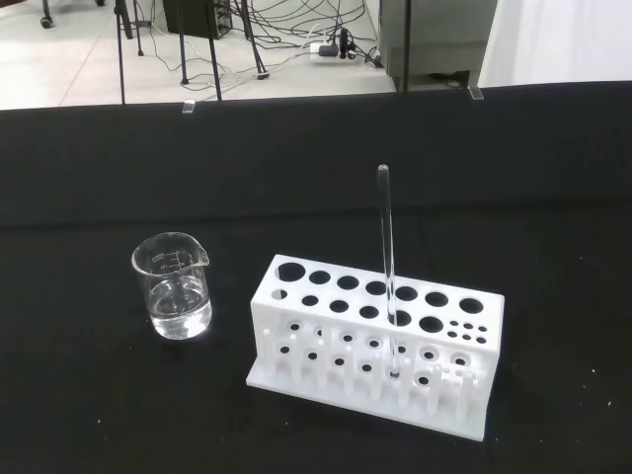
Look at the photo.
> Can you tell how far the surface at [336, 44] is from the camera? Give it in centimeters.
roughly 297.6 centimeters
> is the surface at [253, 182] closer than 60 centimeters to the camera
no
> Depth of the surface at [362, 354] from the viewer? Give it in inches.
roughly 23.0 inches
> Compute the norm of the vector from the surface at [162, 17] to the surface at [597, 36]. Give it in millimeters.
roughly 2586 millimeters
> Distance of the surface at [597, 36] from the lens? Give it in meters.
roughly 1.386 meters
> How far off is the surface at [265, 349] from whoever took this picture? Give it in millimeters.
roughly 587 millimeters
